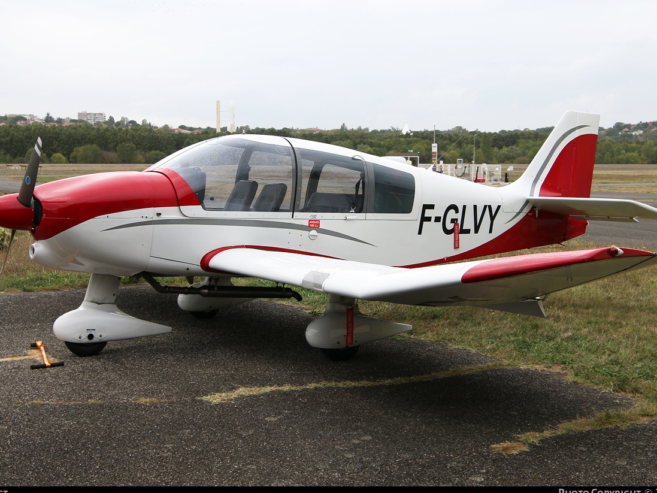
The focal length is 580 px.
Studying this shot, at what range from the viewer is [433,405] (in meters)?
4.35

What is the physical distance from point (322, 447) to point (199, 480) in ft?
2.63

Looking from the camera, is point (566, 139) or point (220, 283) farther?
point (566, 139)

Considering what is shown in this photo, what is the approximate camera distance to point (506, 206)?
7.09m

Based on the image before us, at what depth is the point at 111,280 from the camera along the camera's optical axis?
547 centimetres

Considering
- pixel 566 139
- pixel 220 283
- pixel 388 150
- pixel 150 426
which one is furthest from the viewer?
pixel 388 150

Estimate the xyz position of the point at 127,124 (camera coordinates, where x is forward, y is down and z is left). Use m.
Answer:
(53.72, -11.47, 18.90)

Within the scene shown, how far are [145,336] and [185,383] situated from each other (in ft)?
3.63

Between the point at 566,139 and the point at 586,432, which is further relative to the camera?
the point at 566,139

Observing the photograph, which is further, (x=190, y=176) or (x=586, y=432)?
(x=190, y=176)

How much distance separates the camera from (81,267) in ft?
17.1

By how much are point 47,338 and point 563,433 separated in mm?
4862

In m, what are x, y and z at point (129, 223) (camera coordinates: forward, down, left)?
(5.09, -0.20, 1.77)

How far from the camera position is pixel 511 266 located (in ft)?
10.9

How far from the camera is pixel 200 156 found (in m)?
5.65

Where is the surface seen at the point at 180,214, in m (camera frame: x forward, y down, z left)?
(5.29, -0.30, 1.37)

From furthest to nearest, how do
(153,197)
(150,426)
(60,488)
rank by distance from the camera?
(153,197), (150,426), (60,488)

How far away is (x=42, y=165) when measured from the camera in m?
70.0

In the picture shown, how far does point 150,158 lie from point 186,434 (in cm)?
3416

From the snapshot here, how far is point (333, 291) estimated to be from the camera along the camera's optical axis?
14.2ft

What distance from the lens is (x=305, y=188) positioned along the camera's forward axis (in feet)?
19.0

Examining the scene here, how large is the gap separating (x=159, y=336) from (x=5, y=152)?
70.0m

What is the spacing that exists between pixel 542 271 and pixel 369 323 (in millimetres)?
2245
